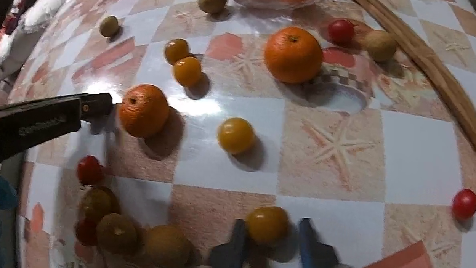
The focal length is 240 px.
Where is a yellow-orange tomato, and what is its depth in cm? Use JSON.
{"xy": [235, 134], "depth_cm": 12.7}
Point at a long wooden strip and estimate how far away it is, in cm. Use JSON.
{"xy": [424, 56], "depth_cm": 14.3}
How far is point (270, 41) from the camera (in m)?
0.134
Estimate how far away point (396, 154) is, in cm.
13.6
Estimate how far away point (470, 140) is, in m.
0.132
